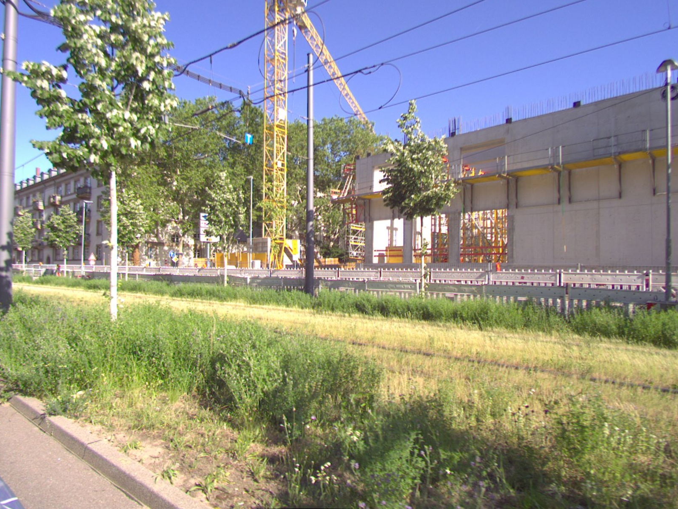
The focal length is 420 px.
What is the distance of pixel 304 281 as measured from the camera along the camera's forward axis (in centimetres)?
1761

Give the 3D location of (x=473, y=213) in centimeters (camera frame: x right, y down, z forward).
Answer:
(1102, -324, 3572)

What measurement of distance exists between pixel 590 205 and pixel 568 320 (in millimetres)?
18131

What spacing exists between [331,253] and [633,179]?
130 ft

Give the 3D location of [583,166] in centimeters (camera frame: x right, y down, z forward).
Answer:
(1423, -498, 2582)

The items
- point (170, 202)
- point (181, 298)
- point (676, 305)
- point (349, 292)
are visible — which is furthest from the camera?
point (170, 202)

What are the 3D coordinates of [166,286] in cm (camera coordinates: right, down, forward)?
(-899, 165, 2143)

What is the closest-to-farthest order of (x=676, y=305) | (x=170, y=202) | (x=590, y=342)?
(x=590, y=342), (x=676, y=305), (x=170, y=202)

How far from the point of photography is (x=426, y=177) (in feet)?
43.3

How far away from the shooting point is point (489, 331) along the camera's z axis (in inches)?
413

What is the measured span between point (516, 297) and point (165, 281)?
62.2 feet

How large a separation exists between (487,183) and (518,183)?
209 cm

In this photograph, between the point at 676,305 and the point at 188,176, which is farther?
the point at 188,176

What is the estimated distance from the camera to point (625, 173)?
24.7 m

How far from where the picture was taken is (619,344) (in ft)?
29.0

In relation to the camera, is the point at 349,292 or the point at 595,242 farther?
the point at 595,242

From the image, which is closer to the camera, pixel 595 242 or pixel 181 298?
pixel 181 298

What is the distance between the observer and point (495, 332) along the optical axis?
32.5 ft

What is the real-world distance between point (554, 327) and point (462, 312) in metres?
2.08

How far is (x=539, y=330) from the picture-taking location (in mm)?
10263

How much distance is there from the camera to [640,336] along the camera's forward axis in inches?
356

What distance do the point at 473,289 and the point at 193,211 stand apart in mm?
55189

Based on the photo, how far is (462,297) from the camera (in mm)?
13672
